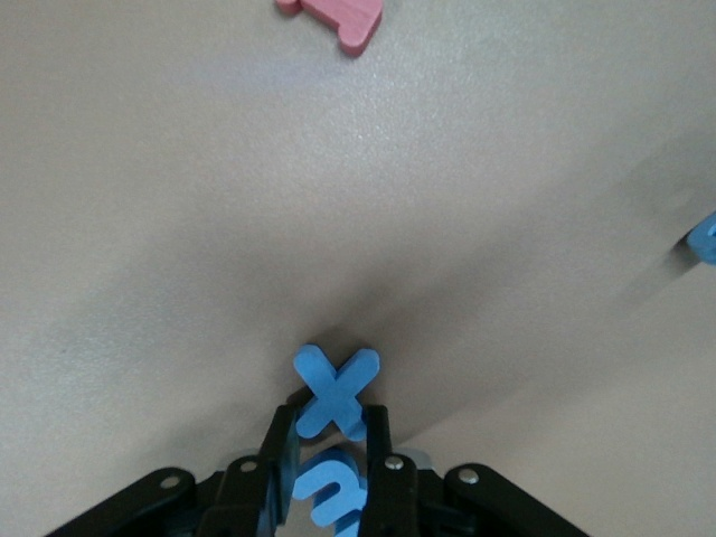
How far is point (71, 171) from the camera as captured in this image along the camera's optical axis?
144 millimetres

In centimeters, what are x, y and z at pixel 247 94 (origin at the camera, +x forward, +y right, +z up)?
(13.9, -3.6, 5.7)

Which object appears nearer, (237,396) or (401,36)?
(401,36)

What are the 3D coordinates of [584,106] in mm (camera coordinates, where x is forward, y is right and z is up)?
(140, 73, 53)

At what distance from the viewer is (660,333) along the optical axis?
0.502 feet

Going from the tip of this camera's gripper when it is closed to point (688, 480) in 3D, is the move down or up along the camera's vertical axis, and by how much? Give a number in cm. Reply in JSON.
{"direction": "down", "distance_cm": 2.0}

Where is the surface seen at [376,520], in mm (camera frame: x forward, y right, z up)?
(87, 3, -51)

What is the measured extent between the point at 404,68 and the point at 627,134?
7.6cm

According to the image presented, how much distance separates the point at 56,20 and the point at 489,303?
16.8 cm

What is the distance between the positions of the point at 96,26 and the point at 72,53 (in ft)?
0.039

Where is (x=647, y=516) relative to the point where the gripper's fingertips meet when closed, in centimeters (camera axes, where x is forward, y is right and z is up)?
(0.2, 12.1, -3.5)

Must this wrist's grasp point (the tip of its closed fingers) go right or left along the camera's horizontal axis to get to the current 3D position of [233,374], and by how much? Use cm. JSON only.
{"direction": "left", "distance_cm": 3.5}

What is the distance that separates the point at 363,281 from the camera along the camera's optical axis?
0.150 meters

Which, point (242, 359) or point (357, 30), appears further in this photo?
point (242, 359)

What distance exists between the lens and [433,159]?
14.3 centimetres

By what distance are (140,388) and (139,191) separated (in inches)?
2.79

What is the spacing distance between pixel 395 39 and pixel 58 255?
135mm

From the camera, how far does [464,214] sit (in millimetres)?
146

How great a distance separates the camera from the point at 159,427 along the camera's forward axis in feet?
0.524

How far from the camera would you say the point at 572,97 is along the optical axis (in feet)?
0.457

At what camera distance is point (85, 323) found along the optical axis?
0.153m

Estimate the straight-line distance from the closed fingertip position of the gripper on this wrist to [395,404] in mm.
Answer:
27

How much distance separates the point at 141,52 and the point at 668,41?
0.550 feet

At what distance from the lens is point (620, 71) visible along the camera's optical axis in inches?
5.42
